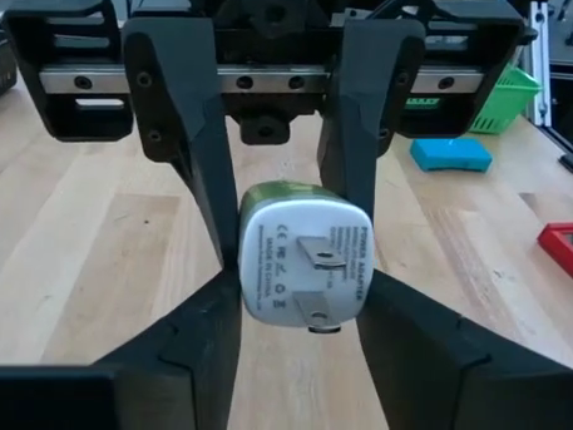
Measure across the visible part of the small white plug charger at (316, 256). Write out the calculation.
Real size ~ 3.0 cm
Edge pixels: (239, 252), (373, 260)
Size in the image = sqrt((373 - 239)**2 + (260 - 252)**2) = 134 px
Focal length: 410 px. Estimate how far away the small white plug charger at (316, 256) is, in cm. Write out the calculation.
Distance from the camera = focal length * real size / size in the image = 410 * 3.0 / 134 = 9.2 cm
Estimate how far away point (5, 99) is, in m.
0.41
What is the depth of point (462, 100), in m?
0.17
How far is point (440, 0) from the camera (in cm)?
14.3
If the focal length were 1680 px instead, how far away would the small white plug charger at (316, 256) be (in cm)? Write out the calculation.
Distance from the camera = focal length * real size / size in the image = 1680 * 3.0 / 134 = 37.6 cm
